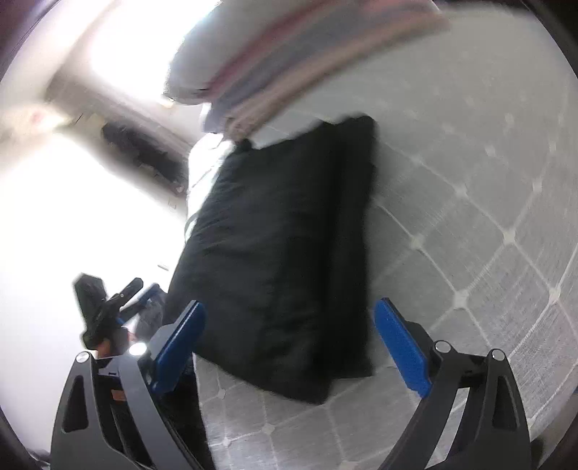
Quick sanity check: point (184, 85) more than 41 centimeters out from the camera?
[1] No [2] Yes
[2]
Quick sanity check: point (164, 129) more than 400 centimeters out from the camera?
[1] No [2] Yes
[1]
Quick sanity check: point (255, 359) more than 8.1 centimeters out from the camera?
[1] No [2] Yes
[2]
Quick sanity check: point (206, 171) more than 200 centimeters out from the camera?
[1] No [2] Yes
[1]
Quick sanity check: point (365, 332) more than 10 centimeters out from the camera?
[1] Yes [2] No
[1]
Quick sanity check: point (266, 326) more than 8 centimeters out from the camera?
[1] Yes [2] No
[1]
